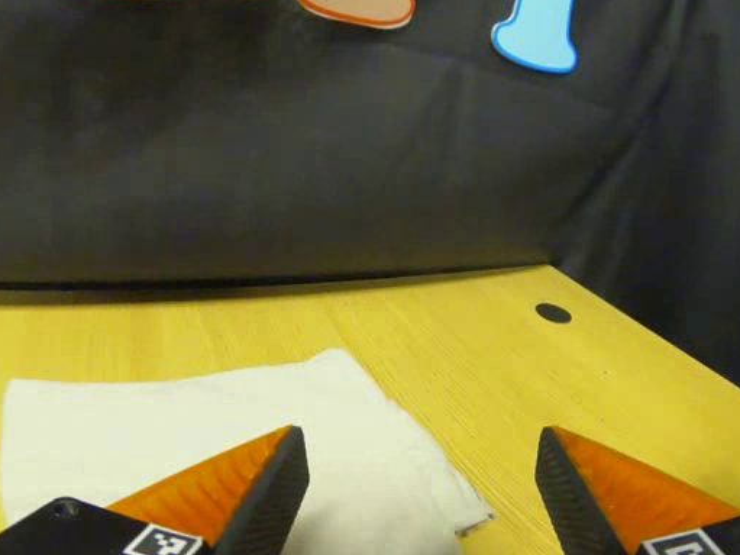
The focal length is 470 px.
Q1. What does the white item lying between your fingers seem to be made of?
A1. Soft cloth

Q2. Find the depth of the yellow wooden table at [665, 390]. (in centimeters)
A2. Looks like 46.1 centimetres.

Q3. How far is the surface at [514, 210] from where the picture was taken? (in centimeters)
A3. The surface at [514, 210] sits about 62.7 centimetres away.

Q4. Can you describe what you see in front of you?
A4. A piece of white fabric is spread on a yellow wood-grain table, between my two orange and black gripper fingers. Behind the table hangs a dark covering, with the lower parts of an orange-brown cutout and a light blue cutout showing at the top. There is also a small black spot on the table toward the right.

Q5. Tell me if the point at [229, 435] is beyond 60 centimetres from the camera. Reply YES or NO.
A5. NO

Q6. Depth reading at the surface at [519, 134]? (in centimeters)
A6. Estimated at 55.1 centimetres.

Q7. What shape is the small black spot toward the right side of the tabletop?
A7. Round, seen as an oval

